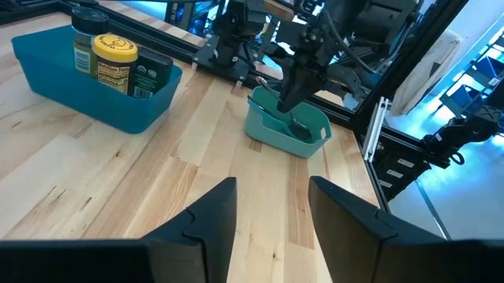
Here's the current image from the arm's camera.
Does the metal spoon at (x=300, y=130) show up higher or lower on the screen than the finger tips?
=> Higher
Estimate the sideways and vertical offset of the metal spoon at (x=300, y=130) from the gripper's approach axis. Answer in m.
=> Right by 0.083 meters, then down by 0.096 meters
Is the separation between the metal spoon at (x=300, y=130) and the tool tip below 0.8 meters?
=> Yes
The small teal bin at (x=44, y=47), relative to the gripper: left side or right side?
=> Left
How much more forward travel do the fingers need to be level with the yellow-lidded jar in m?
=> 0.223 meters
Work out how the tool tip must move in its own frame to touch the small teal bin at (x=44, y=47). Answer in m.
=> Left by 0.302 meters, then up by 0.062 meters, then forward by 0.277 meters
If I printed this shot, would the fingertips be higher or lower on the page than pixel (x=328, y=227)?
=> Higher
